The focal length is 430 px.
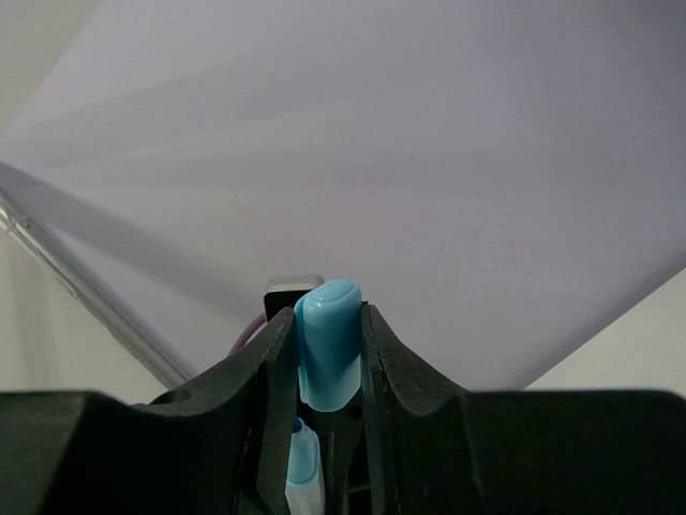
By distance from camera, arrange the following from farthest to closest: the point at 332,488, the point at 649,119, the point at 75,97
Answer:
the point at 75,97
the point at 649,119
the point at 332,488

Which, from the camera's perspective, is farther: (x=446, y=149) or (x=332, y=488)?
(x=446, y=149)

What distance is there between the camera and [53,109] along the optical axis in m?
0.650

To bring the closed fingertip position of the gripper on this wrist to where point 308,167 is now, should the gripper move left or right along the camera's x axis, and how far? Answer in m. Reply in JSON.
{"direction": "left", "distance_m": 0.051}

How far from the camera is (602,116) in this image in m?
0.591

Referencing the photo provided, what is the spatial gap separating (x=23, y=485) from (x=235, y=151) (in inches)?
25.87

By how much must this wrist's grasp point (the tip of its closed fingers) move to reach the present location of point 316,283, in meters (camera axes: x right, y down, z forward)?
(-0.014, -0.003, 0.146)

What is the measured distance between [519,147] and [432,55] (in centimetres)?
18.2

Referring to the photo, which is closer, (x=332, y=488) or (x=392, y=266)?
(x=332, y=488)

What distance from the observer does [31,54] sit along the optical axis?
2.089 ft

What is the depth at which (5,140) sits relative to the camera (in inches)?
26.27

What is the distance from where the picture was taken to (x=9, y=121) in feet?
2.169

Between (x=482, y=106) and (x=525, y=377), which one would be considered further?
(x=525, y=377)

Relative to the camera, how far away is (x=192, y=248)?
68.8cm

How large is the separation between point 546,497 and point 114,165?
0.755 metres

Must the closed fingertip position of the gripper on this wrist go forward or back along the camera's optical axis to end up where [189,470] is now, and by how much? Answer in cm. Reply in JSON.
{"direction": "back", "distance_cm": 9.6}

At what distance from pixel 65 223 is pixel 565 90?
0.798 metres

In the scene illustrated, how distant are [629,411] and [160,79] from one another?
71.8cm

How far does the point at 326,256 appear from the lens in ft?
2.220

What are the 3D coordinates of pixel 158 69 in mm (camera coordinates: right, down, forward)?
(-276, -283, 620)

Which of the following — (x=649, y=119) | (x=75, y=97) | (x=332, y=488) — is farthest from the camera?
(x=75, y=97)

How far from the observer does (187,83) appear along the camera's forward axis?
0.623m

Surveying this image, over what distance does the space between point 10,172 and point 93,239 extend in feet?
0.548

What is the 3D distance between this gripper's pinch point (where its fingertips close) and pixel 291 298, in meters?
0.146

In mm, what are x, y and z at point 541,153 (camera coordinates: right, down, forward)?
(286, -155, 612)

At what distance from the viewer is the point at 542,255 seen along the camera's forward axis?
64.4 centimetres

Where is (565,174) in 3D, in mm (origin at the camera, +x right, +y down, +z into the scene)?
(322, -126, 614)
